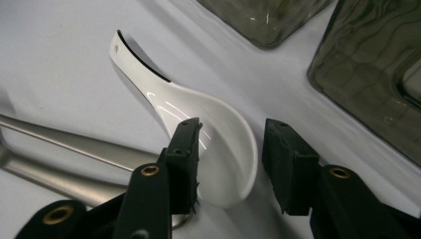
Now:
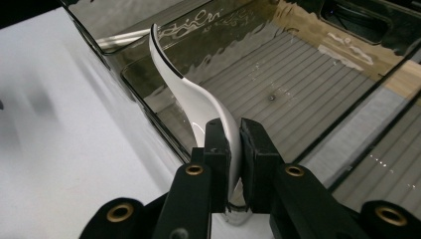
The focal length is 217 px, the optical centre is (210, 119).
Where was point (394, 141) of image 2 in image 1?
out of view
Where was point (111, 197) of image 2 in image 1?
[103, 40]
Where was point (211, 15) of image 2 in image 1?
out of view
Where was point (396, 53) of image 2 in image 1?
out of view
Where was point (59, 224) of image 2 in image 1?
[41, 71]
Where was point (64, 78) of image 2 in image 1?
out of view
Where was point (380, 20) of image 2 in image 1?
out of view
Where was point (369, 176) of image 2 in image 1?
out of view
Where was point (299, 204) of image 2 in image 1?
on the gripper
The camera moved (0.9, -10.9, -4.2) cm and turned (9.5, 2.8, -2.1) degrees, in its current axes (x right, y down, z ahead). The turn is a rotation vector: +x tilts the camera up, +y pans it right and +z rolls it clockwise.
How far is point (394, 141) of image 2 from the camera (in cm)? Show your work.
In image 1: out of view, so can't triangulate
Depth ≈ 21.4 cm
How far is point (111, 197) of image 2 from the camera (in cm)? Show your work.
In image 1: (103, 40)
Lens distortion: small
Corrected for the turn = (103, 40) rotated by (-9.5, -2.8, 2.1) degrees = (97, 73)
Disparity in y = 73 − 197 = -124 px
Pixels from centre = 73 − 119 = -46 px
Depth = (focal length × move down − pixels from centre × move ahead) / disparity = (217 × (-10.9) − (-46) × (-4.2)) / (-124) = (-2365.3 − 193.2) / (-124) = -2558.5 / (-124) = 20.6 cm
